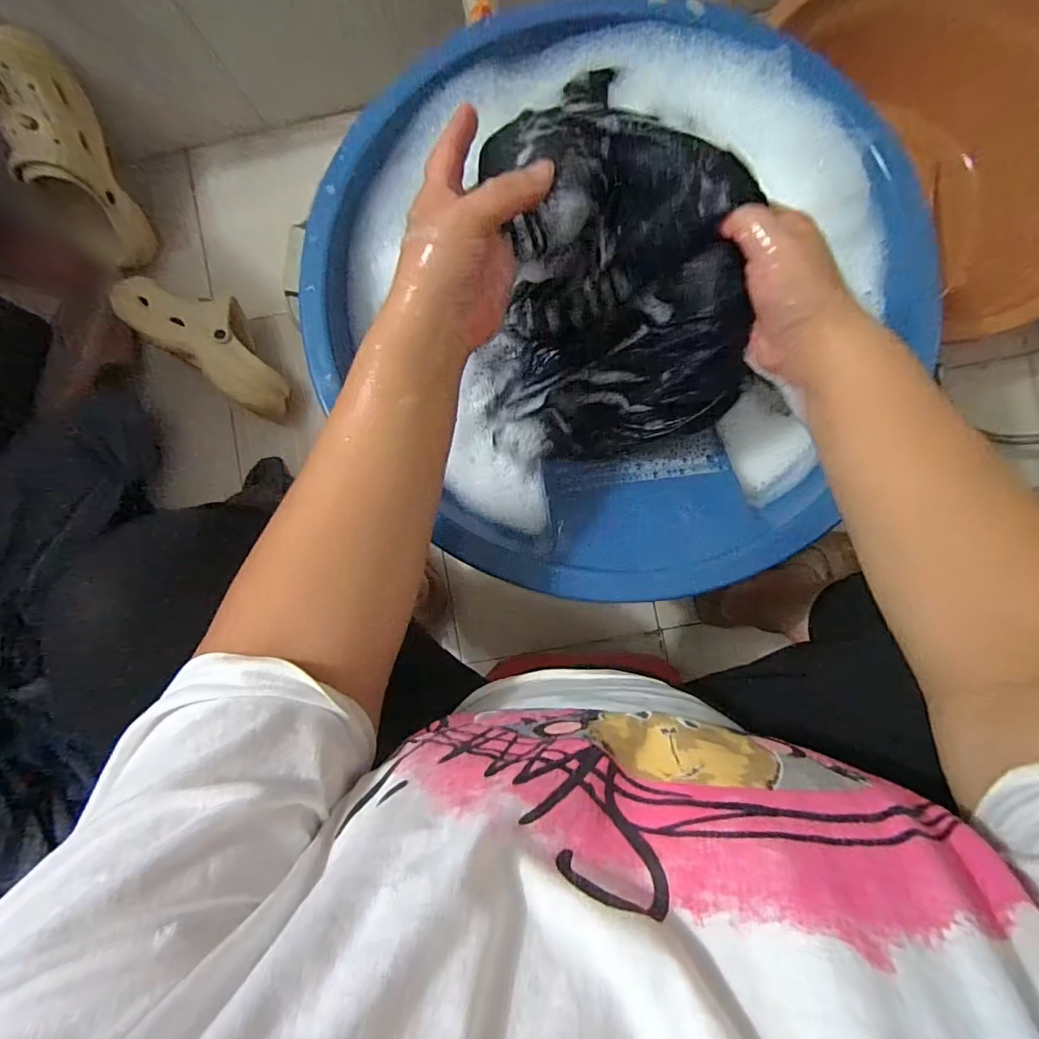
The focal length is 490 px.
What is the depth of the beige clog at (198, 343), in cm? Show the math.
Edge pixels: (116, 283), (291, 405)
True span: about 31.1 cm
Span in pixels = sqrt((291 - 116)^2 + (405 - 283)^2) = 213 px
Depth = focal length * true span / span in pixels = 490 * 31.1 / 213 = 71.5 cm
